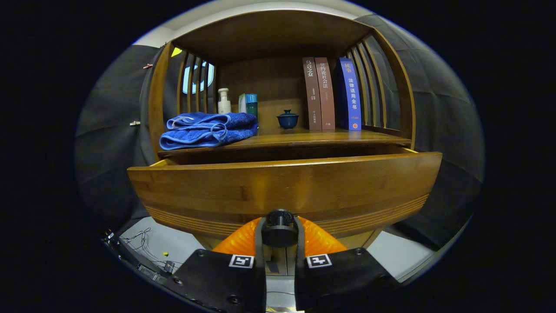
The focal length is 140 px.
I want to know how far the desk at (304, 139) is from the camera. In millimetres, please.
The depth is 225 millimetres.
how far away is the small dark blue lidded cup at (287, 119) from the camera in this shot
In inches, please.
About 16.2 inches.
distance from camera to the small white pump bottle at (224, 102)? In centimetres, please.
39.9 centimetres, roughly.
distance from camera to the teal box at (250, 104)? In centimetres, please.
40.2 centimetres, roughly.
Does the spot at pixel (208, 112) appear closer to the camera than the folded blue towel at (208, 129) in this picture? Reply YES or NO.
NO.
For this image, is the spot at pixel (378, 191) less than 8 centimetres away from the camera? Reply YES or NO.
NO.
